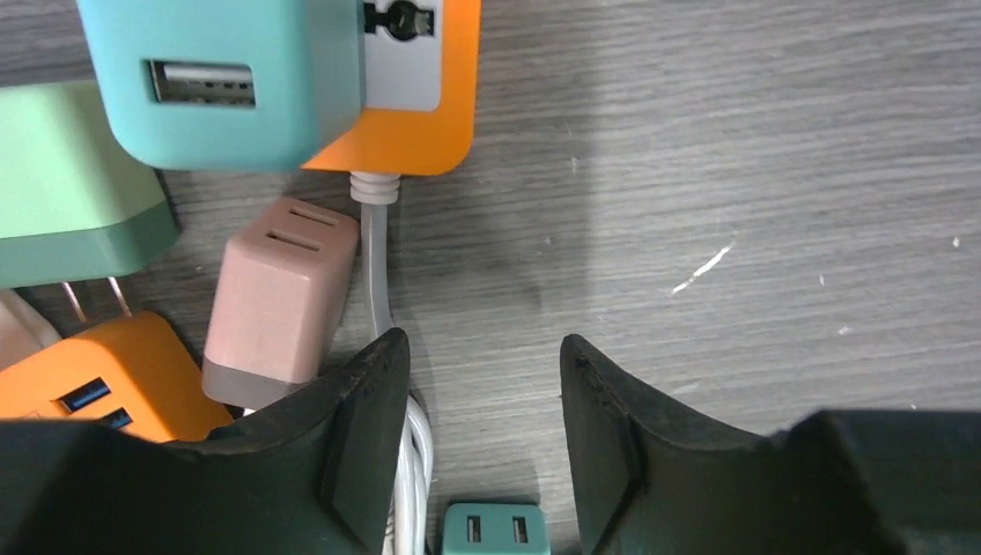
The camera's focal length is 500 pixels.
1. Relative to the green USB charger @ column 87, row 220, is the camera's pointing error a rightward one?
Yes.
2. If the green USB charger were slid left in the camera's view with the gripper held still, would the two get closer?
No.
